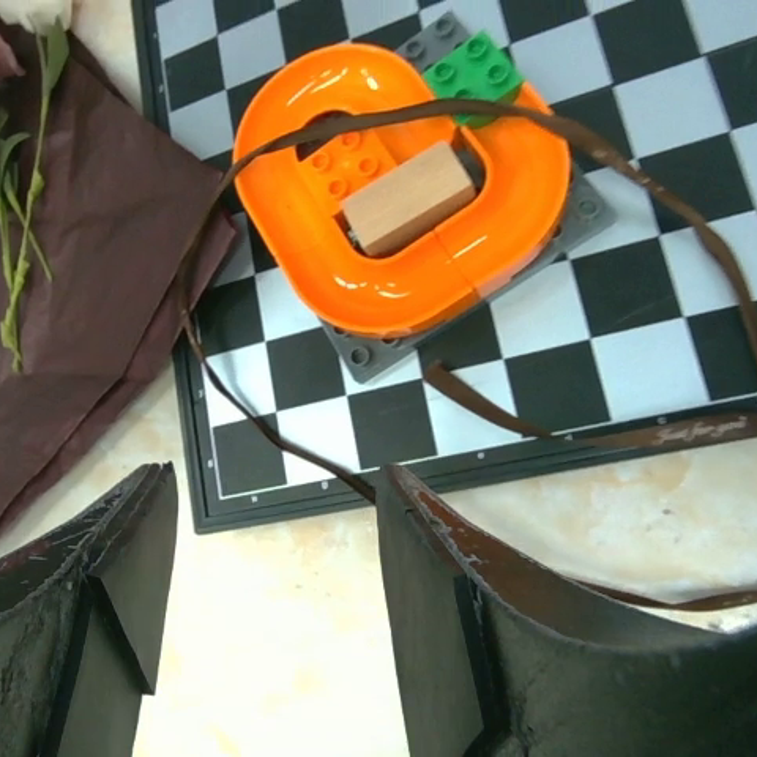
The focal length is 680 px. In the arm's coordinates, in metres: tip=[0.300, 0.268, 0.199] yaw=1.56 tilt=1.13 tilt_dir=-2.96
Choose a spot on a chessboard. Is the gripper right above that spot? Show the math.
Chessboard: pixel (727, 87)
Spot straight below the gripper: (414, 511)
Gap right in the image ~ 0.138 m
Gap up in the image ~ 0.169 m
Image right, in the arm's axes = (cos(yaw), sin(yaw)) = (cos(1.56), sin(1.56)) = (0.011, 1.000)
Image up, in the arm's axes = (-sin(yaw), cos(yaw)) = (-1.000, 0.011)
Move = gap right * image right + gap up * image up = 0.138 * (0.011, 1.000) + 0.169 * (-1.000, 0.011) = (-0.167, 0.140) m
Target = tip + move = (0.300, 0.268) + (-0.167, 0.140) = (0.133, 0.408) m
Distance to move = sqrt((-0.167)**2 + 0.140**2) = 0.218 m
Lined up (within 0.02 m)? 0.218 >= 0.02, so no
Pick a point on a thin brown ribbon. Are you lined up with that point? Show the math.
Thin brown ribbon: pixel (732, 426)
Spot straight below the gripper: (414, 511)
Gap right in the image ~ 0.123 m
Gap up in the image ~ 0.028 m
Image right, in the arm's axes = (cos(yaw), sin(yaw)) = (cos(1.56), sin(1.56)) = (0.011, 1.000)
Image up, in the arm's axes = (-sin(yaw), cos(yaw)) = (-1.000, 0.011)
Move = gap right * image right + gap up * image up = 0.123 * (0.011, 1.000) + 0.028 * (-1.000, 0.011) = (-0.027, 0.123) m
Target = tip + move = (0.300, 0.268) + (-0.027, 0.123) = (0.273, 0.391) m
Distance to move = sqrt((-0.027)**2 + 0.123**2) = 0.126 m
Lined up (within 0.02 m)? 0.126 >= 0.02, so no
